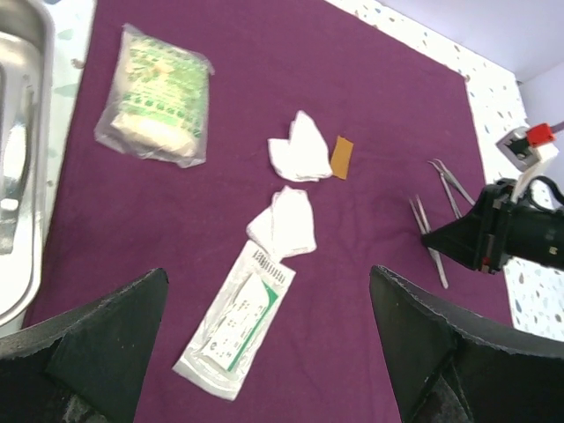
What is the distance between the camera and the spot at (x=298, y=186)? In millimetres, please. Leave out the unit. 378
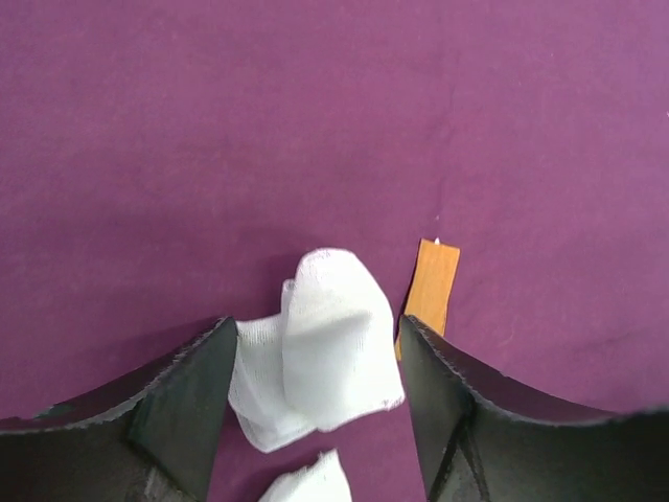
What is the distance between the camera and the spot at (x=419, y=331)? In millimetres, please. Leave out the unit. 123
